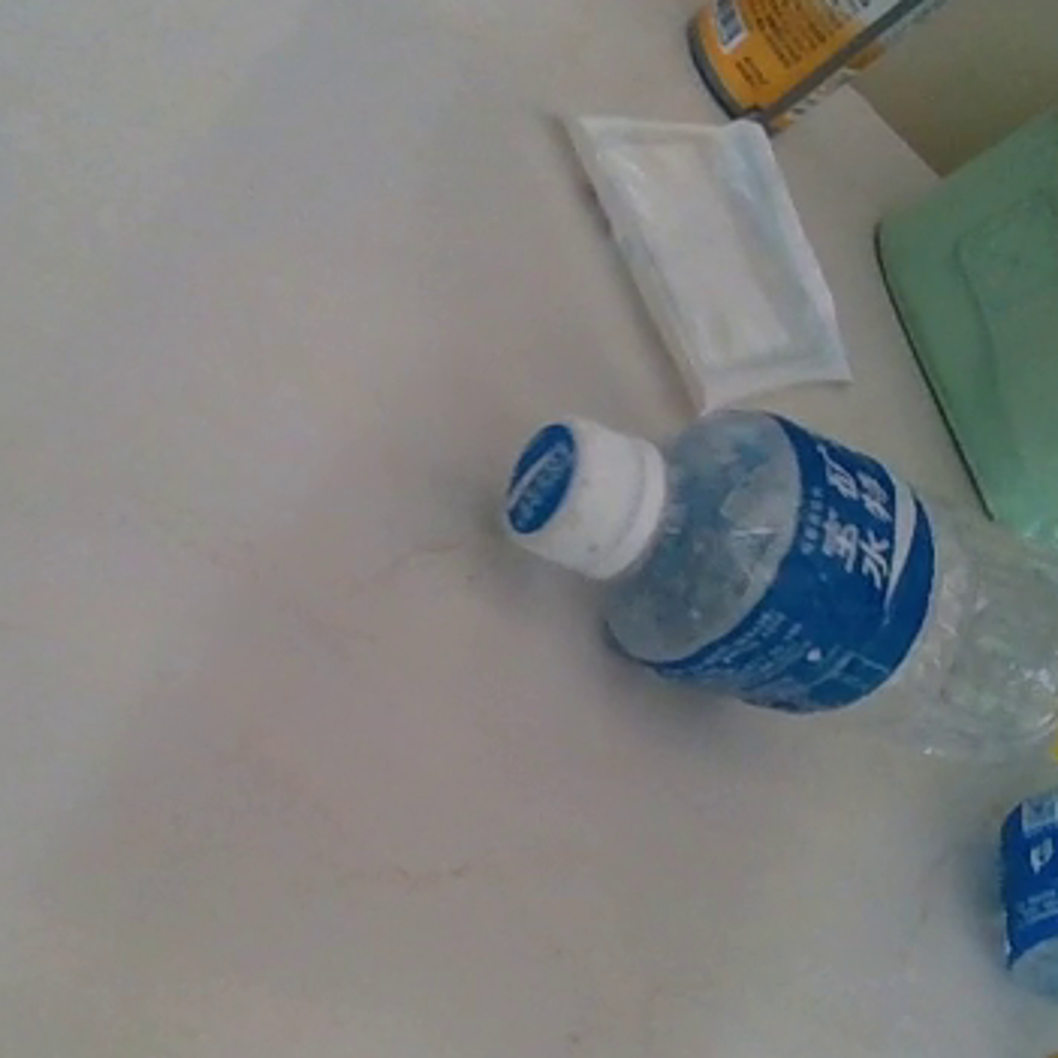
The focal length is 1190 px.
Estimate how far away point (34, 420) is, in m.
0.212
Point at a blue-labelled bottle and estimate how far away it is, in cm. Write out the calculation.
Location: (782, 574)
Endpoints: (765, 707), (844, 447)
Size in pixels = √((844 − 765)² + (707 − 447)²) = 272 px
True size ≈ 5.9 cm
Distance = focal length × true size / size in pixels = 1190 × 5.9 / 272 = 25.8 cm
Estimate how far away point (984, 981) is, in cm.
33.9
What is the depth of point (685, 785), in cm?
28.7
